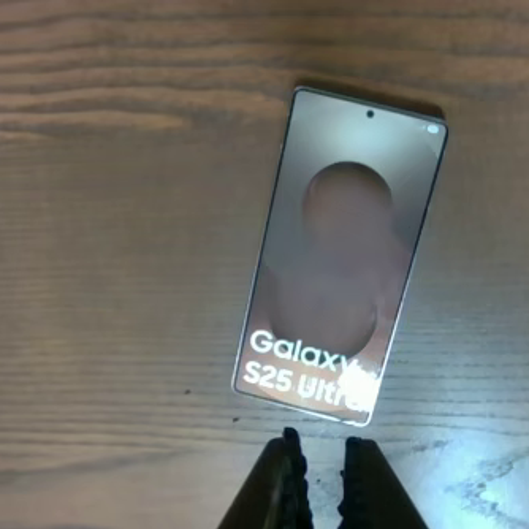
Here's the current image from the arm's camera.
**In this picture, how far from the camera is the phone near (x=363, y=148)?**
Looks like 24.9 cm.

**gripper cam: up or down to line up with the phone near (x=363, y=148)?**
Move up in the image.

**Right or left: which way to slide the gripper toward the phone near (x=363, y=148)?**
Should be right.

